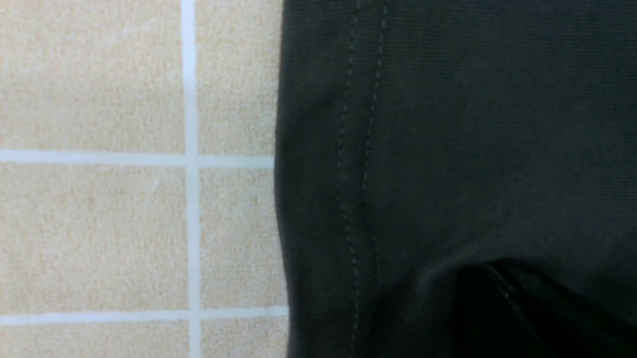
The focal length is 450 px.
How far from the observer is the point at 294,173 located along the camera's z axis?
0.101 metres

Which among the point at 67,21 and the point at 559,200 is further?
the point at 559,200

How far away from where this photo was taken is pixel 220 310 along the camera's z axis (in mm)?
113

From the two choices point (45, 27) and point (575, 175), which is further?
point (575, 175)

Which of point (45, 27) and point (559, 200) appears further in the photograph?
point (559, 200)

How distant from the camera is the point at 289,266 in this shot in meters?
0.107

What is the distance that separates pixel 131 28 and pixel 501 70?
7.8 centimetres

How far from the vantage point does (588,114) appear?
0.106 meters

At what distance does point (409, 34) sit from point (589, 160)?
5.4 centimetres

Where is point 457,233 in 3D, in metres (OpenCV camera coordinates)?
(0.033, 0.012, 0.110)

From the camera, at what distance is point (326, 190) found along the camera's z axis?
0.335 ft

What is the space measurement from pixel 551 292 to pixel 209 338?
8.1cm

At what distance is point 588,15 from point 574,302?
6.2cm

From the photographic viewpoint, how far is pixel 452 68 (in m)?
0.098

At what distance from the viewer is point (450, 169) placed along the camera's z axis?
0.345 feet

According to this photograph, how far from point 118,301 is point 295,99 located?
6.4 centimetres

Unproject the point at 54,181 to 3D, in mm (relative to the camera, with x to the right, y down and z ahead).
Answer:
(-56, -1, 96)

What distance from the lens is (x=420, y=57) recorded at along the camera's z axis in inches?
3.82

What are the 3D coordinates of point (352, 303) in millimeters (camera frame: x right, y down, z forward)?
(8, 29, 108)

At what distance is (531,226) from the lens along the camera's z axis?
111 millimetres
